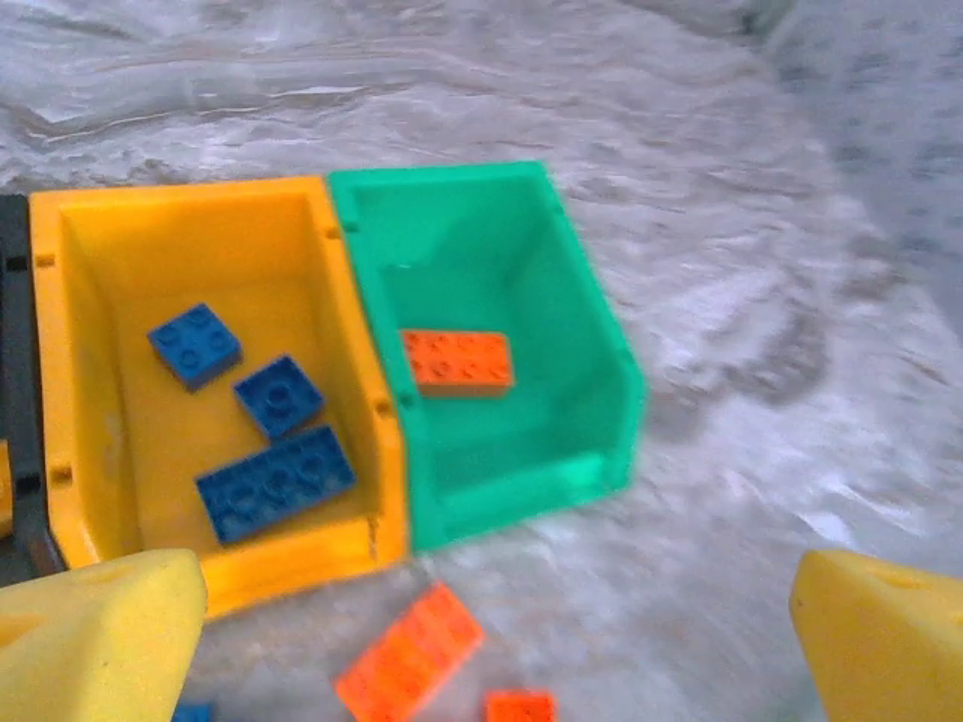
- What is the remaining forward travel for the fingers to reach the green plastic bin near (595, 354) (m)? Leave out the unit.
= 0.206
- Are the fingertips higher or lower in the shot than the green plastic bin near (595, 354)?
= lower
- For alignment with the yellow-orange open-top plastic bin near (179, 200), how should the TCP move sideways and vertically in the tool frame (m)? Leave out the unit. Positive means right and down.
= [-0.139, -0.025]
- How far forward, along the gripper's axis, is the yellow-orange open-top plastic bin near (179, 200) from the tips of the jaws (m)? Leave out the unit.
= 0.192
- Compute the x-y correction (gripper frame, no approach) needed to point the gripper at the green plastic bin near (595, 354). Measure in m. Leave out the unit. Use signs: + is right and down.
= [+0.050, +0.055]
